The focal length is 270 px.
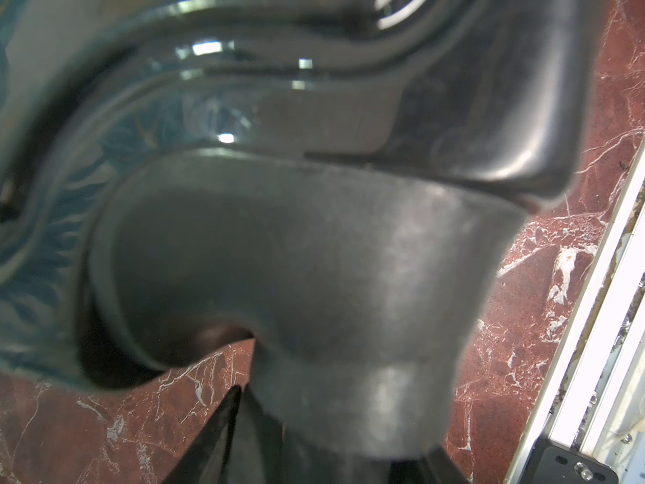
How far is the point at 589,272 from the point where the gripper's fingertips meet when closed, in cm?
32.2

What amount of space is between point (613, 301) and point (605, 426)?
0.375 feet

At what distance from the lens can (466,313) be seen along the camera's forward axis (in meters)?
0.050

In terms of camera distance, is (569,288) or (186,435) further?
(186,435)

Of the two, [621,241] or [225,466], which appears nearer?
[225,466]

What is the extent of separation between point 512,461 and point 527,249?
8.07 inches

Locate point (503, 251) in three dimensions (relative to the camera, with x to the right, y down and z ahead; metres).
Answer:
(0.034, 0.002, 0.053)

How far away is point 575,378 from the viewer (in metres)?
0.280

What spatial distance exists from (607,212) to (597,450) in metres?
0.219

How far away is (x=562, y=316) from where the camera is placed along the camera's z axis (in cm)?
27.9

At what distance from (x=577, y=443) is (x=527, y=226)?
0.686 ft

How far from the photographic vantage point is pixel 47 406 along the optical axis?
31.9 cm

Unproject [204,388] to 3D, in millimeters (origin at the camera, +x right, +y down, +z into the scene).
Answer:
(-134, 156, 304)

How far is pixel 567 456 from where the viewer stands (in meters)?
0.276

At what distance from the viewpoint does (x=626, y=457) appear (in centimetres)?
27.4

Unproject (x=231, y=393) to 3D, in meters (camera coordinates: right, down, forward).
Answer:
(-0.027, 0.042, 0.080)

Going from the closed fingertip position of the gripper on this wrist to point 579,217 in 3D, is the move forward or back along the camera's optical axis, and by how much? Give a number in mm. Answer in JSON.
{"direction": "forward", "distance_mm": 180}

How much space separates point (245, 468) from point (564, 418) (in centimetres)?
35.8

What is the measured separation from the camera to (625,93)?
0.269m

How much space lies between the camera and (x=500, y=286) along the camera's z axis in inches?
11.10

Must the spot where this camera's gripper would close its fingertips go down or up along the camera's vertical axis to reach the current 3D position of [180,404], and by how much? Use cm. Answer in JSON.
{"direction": "down", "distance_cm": 12.6}

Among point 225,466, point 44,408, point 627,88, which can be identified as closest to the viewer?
point 225,466

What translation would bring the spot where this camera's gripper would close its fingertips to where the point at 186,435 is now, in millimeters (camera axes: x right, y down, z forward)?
(-155, 160, 212)

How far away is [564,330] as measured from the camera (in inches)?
11.00

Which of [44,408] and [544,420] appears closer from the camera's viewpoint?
[544,420]

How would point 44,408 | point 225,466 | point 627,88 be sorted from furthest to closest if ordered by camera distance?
1. point 44,408
2. point 627,88
3. point 225,466

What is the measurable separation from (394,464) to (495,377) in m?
0.283
